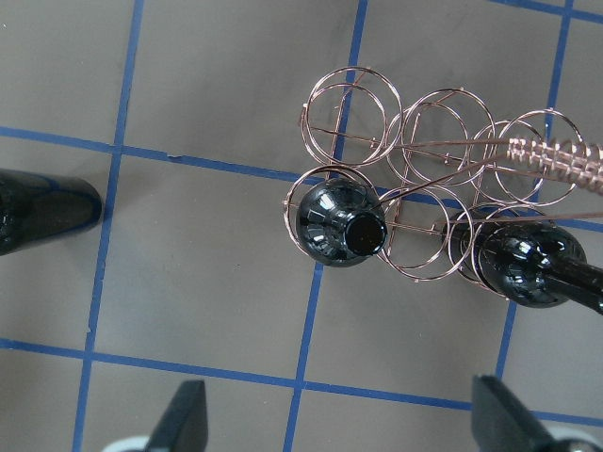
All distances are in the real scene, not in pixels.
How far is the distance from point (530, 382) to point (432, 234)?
22.2cm

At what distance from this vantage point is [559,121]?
509 mm

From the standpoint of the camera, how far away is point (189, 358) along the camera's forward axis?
1.661ft

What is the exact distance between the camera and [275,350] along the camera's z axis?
1.677 ft

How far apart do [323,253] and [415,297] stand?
228 millimetres

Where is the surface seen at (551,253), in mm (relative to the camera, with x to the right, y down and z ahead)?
(190, 24, 337)

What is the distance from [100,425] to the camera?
506 mm

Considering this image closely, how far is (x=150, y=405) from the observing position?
50.8 cm

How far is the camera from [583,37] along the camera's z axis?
502 millimetres

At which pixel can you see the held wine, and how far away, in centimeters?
[37,212], 35.7 centimeters

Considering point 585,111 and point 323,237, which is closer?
point 323,237

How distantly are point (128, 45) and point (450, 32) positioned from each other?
1.182ft

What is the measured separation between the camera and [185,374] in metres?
0.51

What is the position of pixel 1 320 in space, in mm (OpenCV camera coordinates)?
(-347, 111, 492)

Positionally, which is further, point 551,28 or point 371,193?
point 551,28

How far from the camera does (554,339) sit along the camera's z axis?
52.8 cm

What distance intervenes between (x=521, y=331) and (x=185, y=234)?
416 mm

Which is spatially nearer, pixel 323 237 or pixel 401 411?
pixel 323 237

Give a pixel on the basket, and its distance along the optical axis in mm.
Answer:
(442, 161), 506 mm
